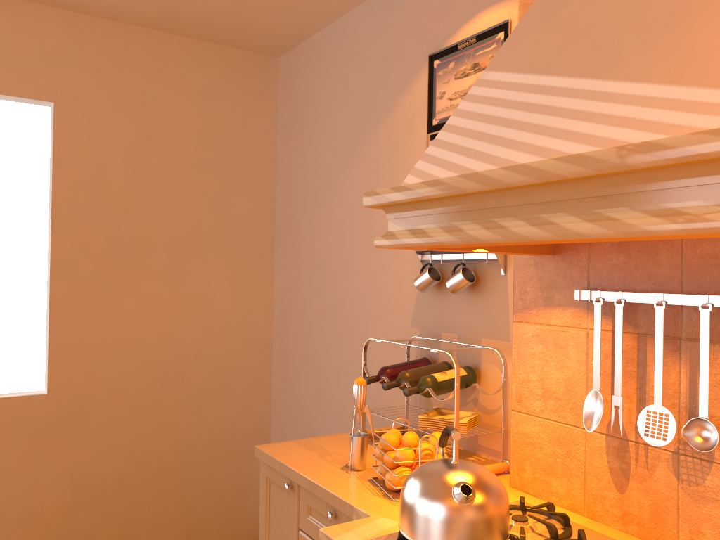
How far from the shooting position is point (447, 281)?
7.01 feet

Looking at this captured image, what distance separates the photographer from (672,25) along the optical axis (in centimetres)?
101

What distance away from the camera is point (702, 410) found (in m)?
1.30

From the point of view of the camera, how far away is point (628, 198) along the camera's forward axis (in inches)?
36.7

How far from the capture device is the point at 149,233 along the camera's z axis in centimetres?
315

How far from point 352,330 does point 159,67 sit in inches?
66.0

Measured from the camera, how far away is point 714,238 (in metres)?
1.33

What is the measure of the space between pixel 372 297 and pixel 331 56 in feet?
4.00

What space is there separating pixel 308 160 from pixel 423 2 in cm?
105

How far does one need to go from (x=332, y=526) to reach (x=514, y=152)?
0.96m

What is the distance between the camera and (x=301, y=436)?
3203 millimetres

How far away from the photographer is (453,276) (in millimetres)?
2119

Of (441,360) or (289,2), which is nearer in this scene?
(441,360)

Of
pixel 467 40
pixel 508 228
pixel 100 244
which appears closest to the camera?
pixel 508 228

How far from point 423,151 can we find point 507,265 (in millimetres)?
627

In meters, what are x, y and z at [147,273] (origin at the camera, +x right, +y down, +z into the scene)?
(-1.07, 0.02, 3.14)

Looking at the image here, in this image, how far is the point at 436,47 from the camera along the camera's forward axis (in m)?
2.35

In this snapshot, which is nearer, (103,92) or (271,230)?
(103,92)

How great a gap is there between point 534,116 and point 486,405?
1.18 meters

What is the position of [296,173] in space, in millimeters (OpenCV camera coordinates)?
(-338, -514, 3314)

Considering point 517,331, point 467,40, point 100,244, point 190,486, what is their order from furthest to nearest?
point 190,486
point 100,244
point 467,40
point 517,331

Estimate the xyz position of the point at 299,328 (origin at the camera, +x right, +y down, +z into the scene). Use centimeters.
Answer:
(-31, 30, 325)

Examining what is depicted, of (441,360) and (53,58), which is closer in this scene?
(441,360)
